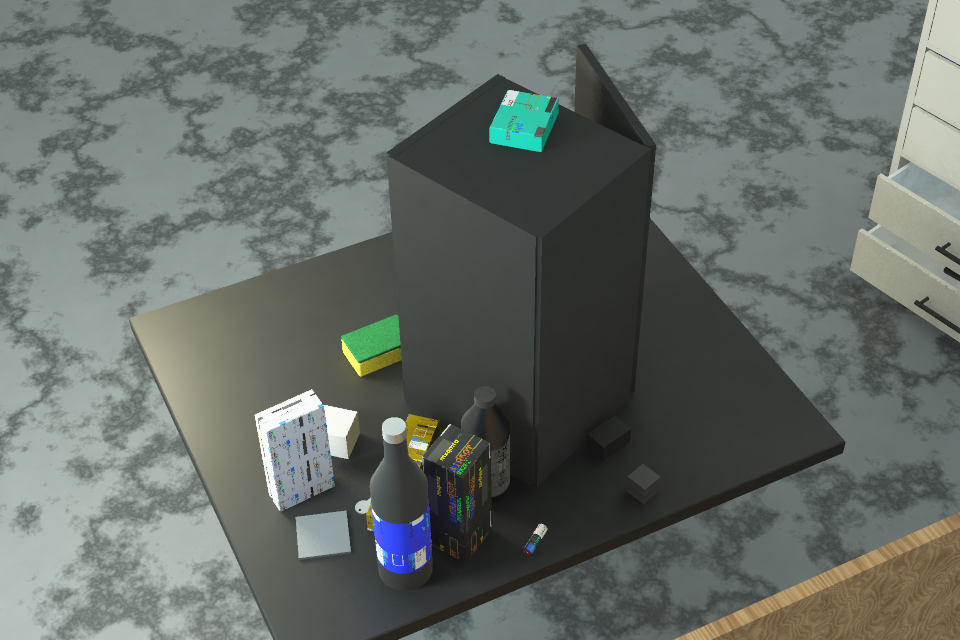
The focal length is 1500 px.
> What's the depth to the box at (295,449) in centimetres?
about 209 centimeters
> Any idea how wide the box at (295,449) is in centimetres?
about 10 centimeters
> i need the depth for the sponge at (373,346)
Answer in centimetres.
about 234 centimeters
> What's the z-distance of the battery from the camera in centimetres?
about 210 centimeters
